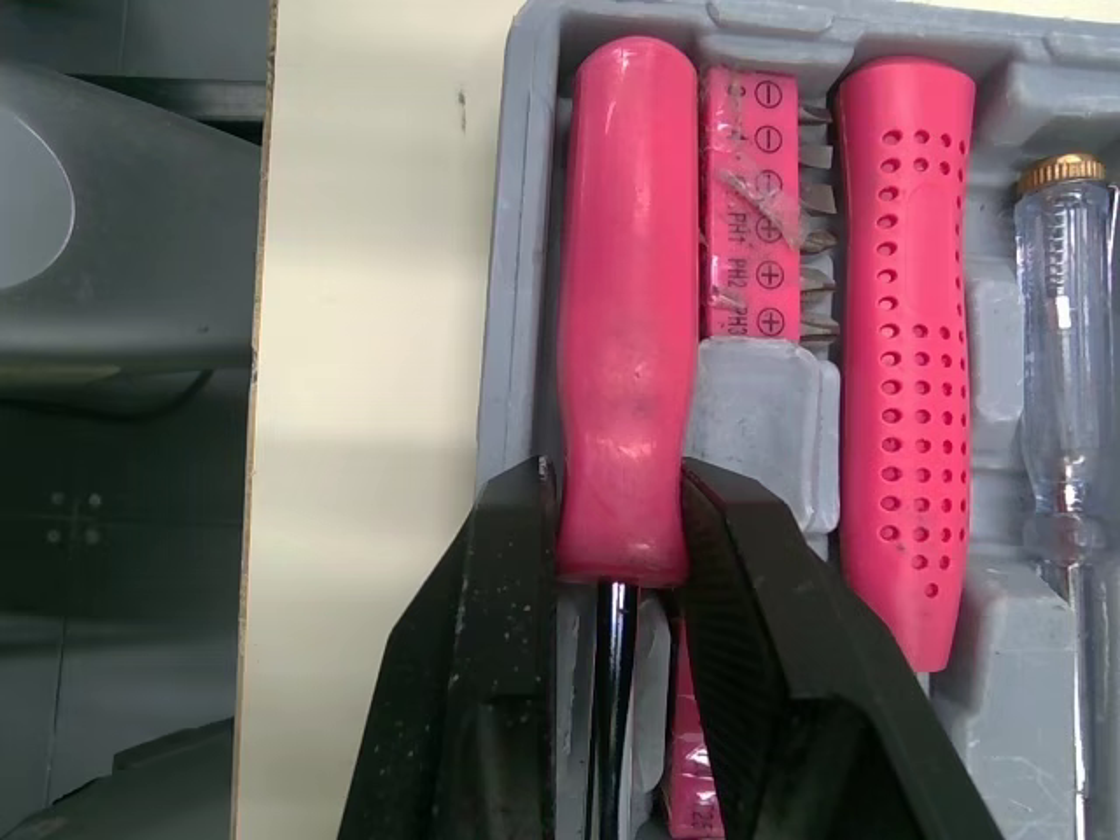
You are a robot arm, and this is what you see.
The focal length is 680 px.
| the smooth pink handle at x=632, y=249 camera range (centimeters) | 9.6 |
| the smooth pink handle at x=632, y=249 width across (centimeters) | 2.0 |
